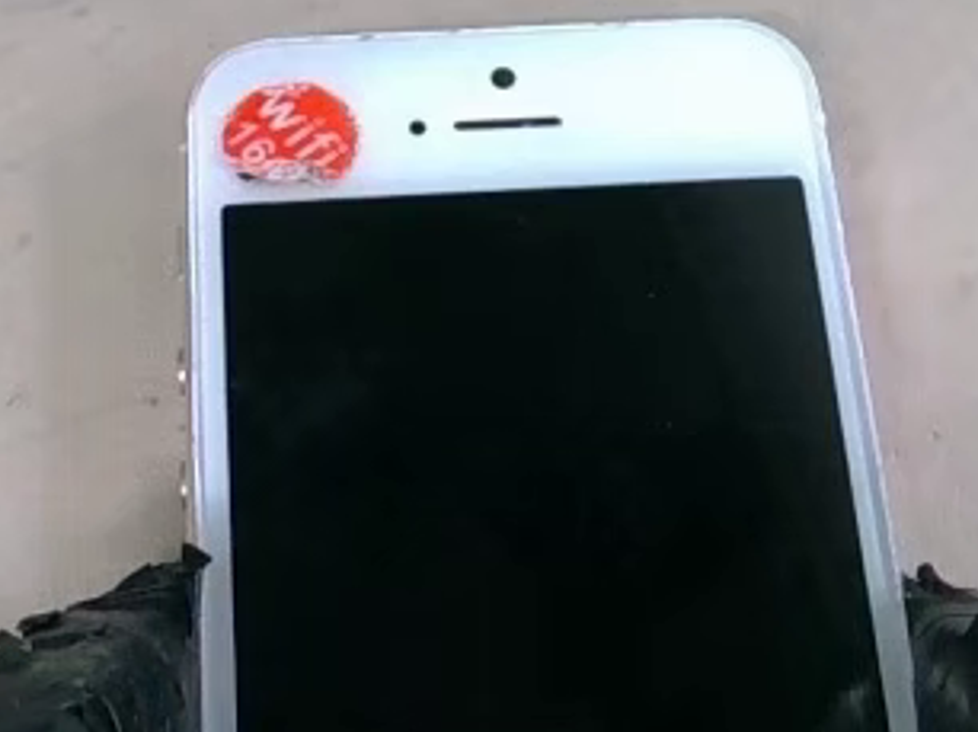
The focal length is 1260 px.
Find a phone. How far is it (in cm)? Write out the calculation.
Position in the image: (557, 698)
Opposite edges: (203, 685), (909, 659)
Apparent span = √((909 − 203)² + (685 − 659)²) = 706 px
Physical span ≈ 5.5 cm
Distance from the camera = focal length × physical span ÷ apparent span = 1260 × 5.5 ÷ 706 = 9.8 cm
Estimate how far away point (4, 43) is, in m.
0.125
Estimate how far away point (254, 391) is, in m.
0.104
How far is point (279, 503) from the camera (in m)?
0.101
